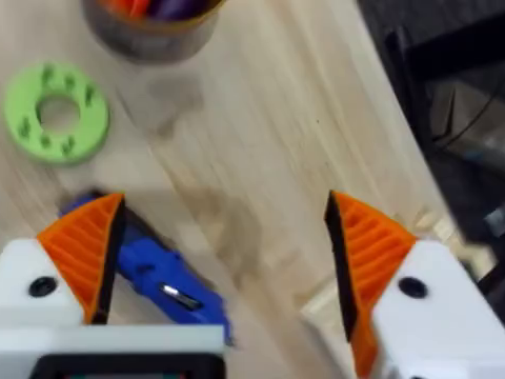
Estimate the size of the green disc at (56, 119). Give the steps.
Physical size ≈ 8.8 cm
Edges: (56, 64), (56, 162)
Size in the image = 162 - 64 = 98 px
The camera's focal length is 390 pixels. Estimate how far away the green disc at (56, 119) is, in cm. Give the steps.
Distance from the camera = focal length × physical size / size in the image = 390 × 8.8 / 98 = 35.0 cm
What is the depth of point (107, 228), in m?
0.16
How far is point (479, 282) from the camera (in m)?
0.49
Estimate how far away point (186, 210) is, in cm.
41.3
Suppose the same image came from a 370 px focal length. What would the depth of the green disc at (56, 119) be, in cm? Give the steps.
Distance from the camera = focal length × physical size / size in the image = 370 × 8.8 / 98 = 33.2 cm
